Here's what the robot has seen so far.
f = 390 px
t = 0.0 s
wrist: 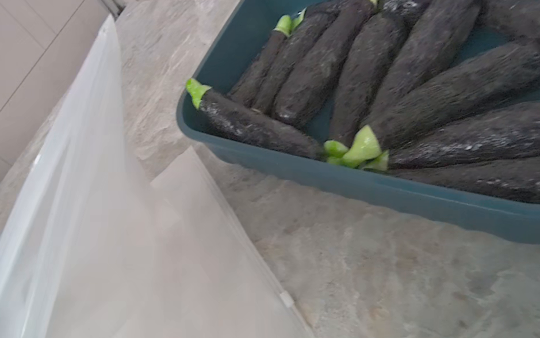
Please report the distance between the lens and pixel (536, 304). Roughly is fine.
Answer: 27 cm
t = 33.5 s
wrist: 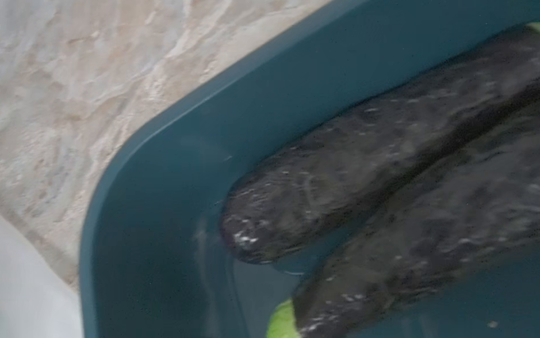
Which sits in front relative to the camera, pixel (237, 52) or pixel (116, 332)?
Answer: pixel (116, 332)
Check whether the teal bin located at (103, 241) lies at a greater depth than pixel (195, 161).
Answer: no
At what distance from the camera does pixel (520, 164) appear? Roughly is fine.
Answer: 14 cm
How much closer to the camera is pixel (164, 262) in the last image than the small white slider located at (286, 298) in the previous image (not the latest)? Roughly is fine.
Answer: 14 cm
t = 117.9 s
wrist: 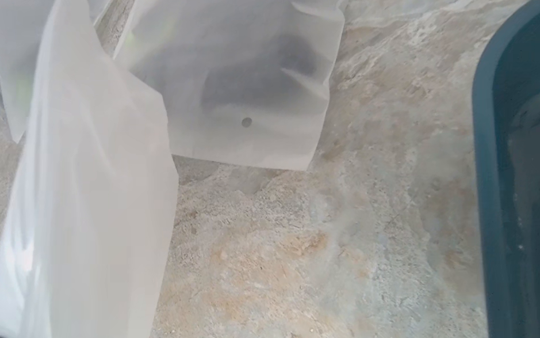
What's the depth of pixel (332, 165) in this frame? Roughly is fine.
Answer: 29 cm
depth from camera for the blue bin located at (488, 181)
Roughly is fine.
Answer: 18 cm
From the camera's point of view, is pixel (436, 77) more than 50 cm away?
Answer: no
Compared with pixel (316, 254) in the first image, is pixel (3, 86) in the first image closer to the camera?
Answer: no
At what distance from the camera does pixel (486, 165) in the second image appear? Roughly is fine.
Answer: 15 cm
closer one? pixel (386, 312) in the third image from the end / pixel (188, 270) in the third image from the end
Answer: pixel (386, 312) in the third image from the end
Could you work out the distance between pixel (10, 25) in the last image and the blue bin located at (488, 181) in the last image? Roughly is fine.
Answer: 49 cm
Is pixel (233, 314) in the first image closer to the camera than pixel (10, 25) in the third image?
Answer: yes
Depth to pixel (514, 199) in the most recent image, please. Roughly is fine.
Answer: 24 cm
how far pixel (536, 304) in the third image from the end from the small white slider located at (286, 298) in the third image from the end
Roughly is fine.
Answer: 16 cm
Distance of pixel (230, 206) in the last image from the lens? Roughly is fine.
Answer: 30 cm
